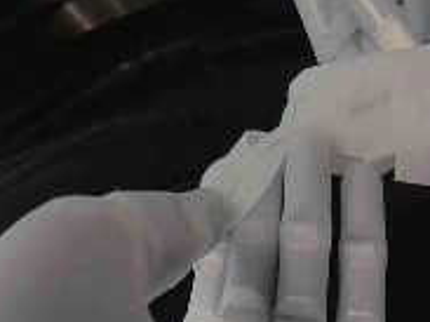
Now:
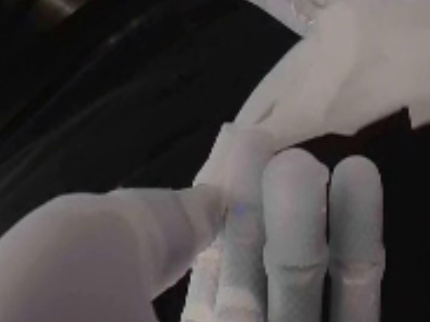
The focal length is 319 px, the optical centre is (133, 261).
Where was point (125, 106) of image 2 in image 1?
[133, 135]
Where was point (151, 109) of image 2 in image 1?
[160, 143]
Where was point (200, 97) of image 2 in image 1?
[211, 142]
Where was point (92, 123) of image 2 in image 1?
[98, 143]
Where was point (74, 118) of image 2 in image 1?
[79, 134]
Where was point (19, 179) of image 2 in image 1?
[15, 183]
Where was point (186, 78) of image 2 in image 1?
[199, 120]
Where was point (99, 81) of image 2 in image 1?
[110, 103]
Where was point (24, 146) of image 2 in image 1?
[25, 151]
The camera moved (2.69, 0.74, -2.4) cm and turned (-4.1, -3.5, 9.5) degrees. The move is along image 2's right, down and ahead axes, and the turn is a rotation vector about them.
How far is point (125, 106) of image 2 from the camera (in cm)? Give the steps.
Same point in image 1: (133, 135)
Lens distortion: too large to triangulate
Depth ≈ 101.4 cm
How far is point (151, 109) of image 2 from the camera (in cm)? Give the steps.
Same point in image 1: (160, 143)
Lens distortion: too large to triangulate
Depth ≈ 92.2 cm
